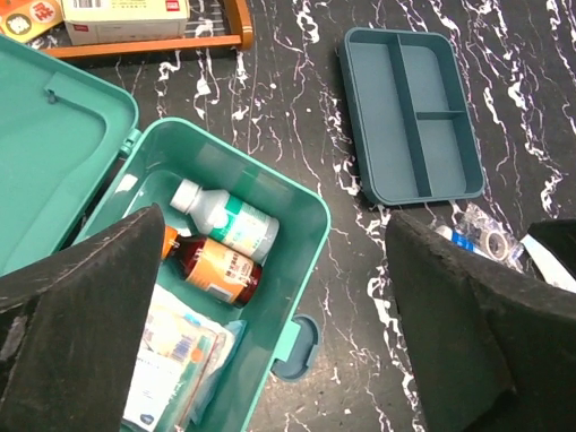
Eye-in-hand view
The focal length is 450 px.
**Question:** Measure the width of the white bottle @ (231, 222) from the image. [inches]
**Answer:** About 1.6 in

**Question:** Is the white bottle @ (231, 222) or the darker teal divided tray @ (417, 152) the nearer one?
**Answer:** The white bottle

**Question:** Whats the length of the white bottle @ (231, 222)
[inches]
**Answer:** About 3.9 in

